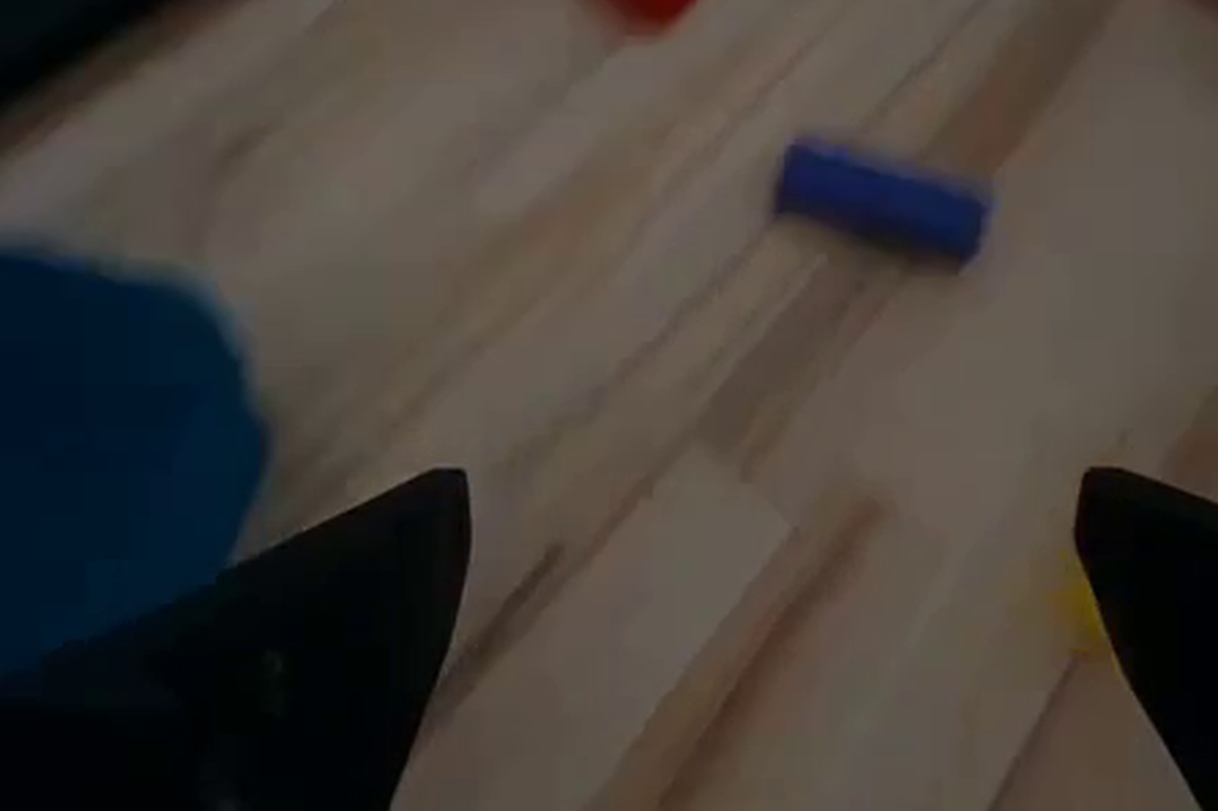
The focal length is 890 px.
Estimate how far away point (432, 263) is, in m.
0.297
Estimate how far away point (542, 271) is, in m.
0.301
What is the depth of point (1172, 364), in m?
0.321
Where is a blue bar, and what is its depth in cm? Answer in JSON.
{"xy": [883, 195], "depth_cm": 31.3}
